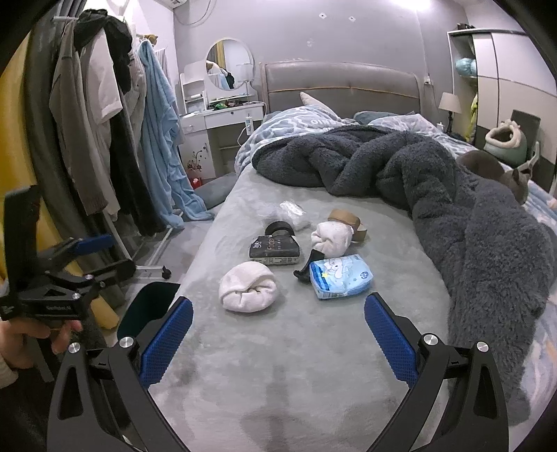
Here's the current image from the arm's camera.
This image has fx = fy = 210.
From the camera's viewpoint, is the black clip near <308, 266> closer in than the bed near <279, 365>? no
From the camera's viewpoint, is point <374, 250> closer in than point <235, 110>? yes
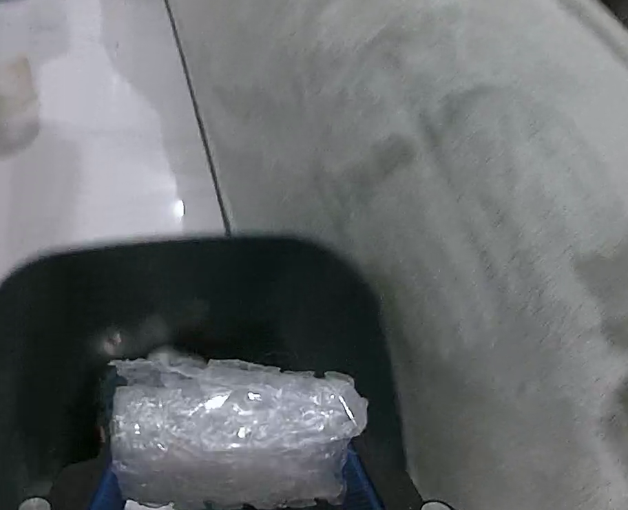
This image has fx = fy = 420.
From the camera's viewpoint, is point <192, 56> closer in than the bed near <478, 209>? no
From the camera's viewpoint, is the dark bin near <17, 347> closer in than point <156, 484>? no
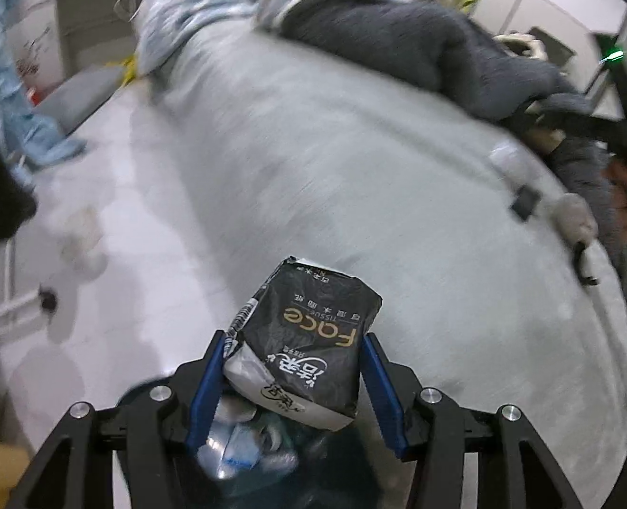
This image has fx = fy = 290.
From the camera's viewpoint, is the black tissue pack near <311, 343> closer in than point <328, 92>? yes
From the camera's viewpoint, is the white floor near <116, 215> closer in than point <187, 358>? no
